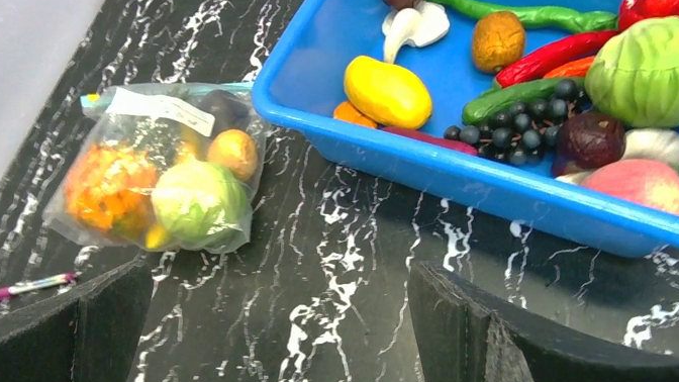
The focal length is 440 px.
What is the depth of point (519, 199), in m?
0.348
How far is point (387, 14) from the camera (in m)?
0.543
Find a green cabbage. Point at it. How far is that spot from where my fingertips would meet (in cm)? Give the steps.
Where the fingertips would meet: pixel (278, 270), depth ≈ 14.9 cm
Green cabbage: pixel (657, 81), depth ≈ 32.6 cm
Ahead = object depth - fingertip depth = 32.6 - 14.9 = 17.7 cm
Right of the fingertips ≈ 27.5 cm
Down from the fingertips ≈ -12.1 cm
Straight-line distance = √(ahead² + right² + down²) = √(17.7² + 27.5² + (-12.1)²) = 34.9 cm
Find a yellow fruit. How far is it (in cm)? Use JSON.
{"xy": [386, 91], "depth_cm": 45.4}
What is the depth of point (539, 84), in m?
0.425
